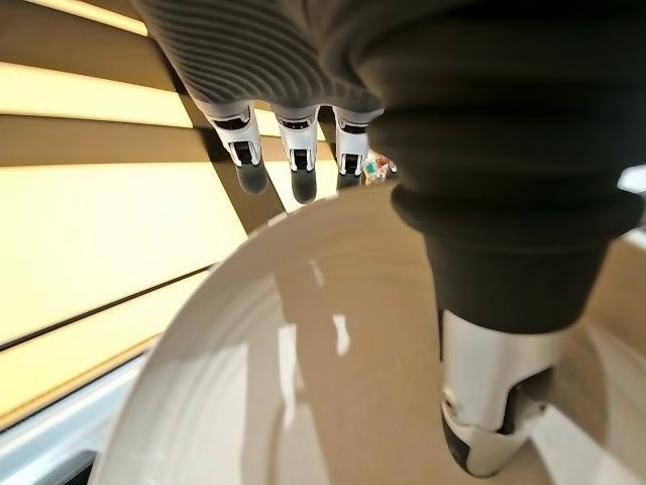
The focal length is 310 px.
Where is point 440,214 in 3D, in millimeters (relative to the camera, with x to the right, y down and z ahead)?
(21, -9, 61)

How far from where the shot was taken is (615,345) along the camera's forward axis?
10.0cm

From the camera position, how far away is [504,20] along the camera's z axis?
42mm

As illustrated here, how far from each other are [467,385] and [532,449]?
0.158 feet

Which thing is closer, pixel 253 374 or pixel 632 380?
pixel 632 380

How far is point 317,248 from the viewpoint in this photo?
14.0 centimetres

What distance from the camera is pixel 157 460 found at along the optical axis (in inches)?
4.59

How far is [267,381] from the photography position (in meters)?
0.14

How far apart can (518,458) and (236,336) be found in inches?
4.44

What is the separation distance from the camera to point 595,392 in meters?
0.10

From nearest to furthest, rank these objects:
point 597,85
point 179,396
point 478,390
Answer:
1. point 597,85
2. point 478,390
3. point 179,396

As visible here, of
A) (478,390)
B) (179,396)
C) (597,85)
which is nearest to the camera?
(597,85)

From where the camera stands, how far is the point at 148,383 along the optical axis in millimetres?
121

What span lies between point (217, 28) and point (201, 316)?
10.0 centimetres

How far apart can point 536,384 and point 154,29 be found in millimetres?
130

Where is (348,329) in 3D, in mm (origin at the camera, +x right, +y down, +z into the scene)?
(9, 32, 146)

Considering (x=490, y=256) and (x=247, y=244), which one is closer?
(x=490, y=256)

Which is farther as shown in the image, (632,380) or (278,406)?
(278,406)

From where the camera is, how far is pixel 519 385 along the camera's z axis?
0.258 ft

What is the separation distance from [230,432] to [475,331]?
0.11 m

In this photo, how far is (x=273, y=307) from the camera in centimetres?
14.4

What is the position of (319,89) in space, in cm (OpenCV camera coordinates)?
(-0.3, -4.9, 9.1)

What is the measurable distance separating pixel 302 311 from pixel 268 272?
2.4 centimetres
